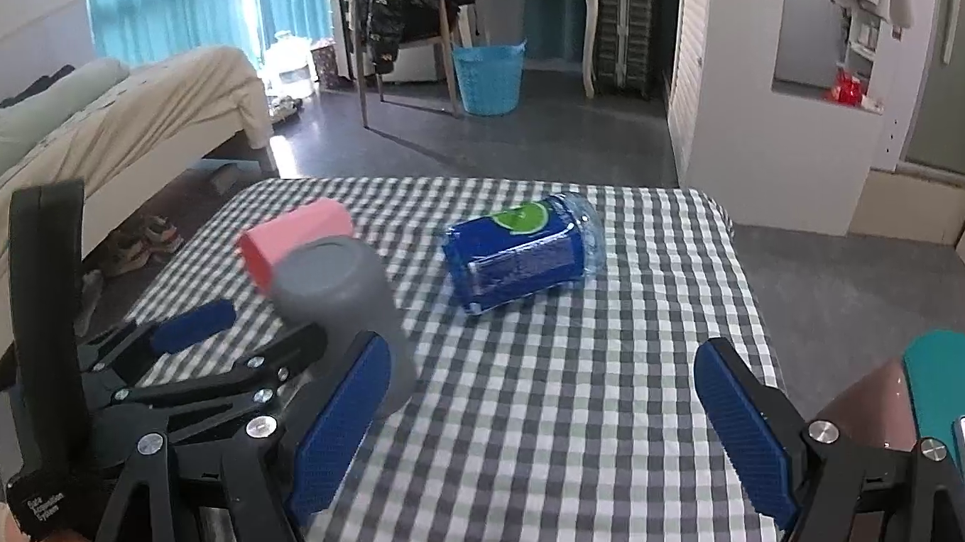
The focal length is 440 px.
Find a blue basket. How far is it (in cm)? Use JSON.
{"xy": [488, 77], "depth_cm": 195.8}
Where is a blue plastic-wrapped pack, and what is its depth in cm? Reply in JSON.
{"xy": [523, 251], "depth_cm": 29.7}
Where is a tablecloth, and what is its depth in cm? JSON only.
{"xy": [580, 453], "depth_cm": 22.8}
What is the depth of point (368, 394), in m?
0.09
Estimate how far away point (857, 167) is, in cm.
110.0
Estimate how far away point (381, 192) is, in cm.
47.0
